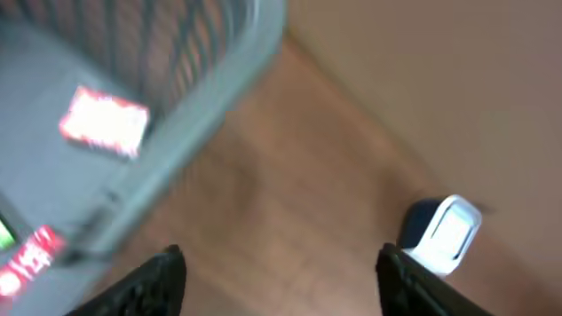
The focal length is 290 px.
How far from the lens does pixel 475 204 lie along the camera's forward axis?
57.8 centimetres

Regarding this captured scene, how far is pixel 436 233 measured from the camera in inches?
17.90

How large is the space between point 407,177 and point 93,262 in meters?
0.554

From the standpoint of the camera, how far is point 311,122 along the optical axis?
49.0cm

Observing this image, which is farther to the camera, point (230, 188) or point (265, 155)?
point (265, 155)

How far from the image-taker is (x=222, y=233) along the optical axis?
0.387m

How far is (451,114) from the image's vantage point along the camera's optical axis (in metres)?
0.444

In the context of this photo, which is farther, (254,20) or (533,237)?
(533,237)

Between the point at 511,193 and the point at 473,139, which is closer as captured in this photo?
the point at 473,139

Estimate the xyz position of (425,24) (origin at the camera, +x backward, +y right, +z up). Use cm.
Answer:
(-36.1, 18.4, 17.0)

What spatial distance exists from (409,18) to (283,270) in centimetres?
37.9

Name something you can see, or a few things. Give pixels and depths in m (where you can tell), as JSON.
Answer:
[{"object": "grey plastic mesh basket", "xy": [207, 108]}, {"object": "red-and-white packet", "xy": [105, 122], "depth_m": 0.318}]

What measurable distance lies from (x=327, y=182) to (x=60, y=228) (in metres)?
0.353

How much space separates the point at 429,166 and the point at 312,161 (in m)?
0.257

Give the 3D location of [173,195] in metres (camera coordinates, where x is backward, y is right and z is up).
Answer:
(-0.372, -0.138, -0.049)

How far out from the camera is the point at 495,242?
62.6cm

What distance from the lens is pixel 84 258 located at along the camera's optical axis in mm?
98

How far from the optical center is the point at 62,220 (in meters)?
0.294
